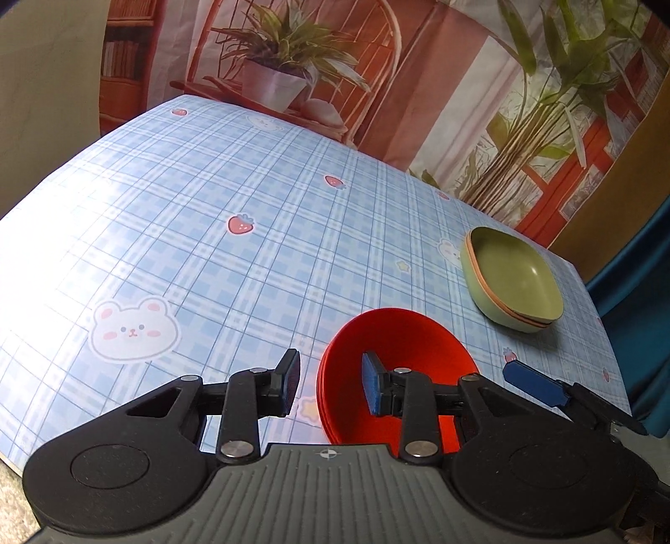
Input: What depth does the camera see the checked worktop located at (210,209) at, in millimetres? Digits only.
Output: 257
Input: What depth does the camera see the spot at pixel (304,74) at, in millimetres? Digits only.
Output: 461
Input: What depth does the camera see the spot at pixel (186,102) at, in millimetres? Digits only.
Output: 386
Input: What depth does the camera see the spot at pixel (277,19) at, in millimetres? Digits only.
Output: 392
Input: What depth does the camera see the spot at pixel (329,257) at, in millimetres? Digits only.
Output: 271
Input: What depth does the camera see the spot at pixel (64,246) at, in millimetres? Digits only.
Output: 178
